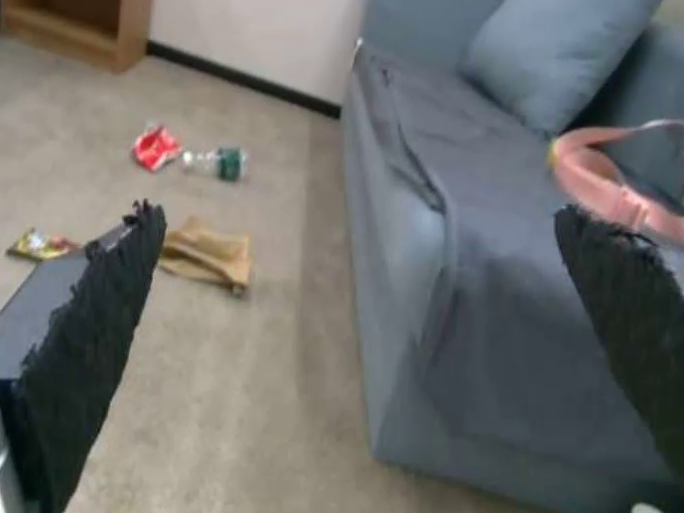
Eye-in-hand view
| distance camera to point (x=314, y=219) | 129 cm. |
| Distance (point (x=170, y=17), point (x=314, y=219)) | 109 cm. |
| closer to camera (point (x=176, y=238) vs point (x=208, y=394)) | Point (x=208, y=394). |
